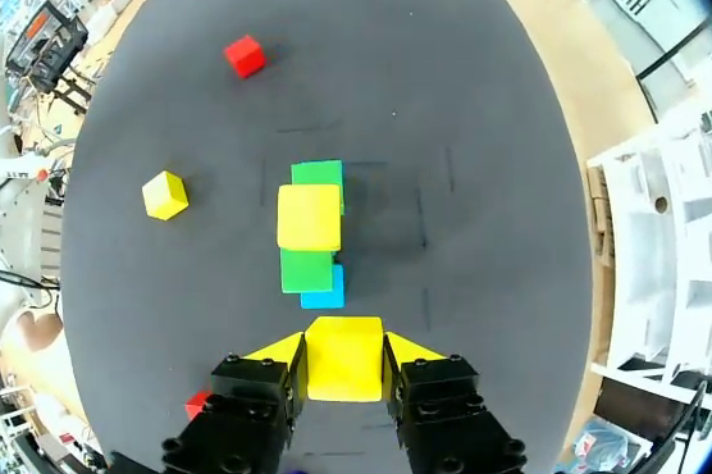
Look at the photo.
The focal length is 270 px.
To centre the red cube seen at 245,54 in the frame, would a right or left pan of the camera help?
[A] left
[B] right
[A]
For the red cube seen at 245,54 to be deleted by the crop, which half of the frame should be trimmed off, left or right?
[A] right
[B] left
[B]
Assuming identical actual sizes, which would cover fewer pixels: the yellow cube seen at 307,208 or the red cube seen at 245,54?
[A] the yellow cube
[B] the red cube
[B]
